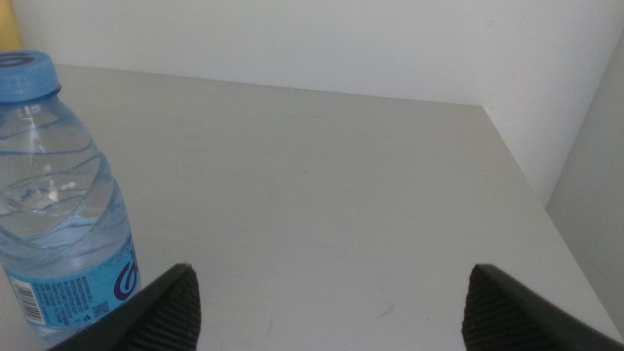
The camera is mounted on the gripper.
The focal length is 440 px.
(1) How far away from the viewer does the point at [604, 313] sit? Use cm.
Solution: 31.0
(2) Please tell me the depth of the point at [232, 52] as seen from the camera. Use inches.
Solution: 23.6
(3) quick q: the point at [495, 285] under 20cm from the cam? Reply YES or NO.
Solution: YES.
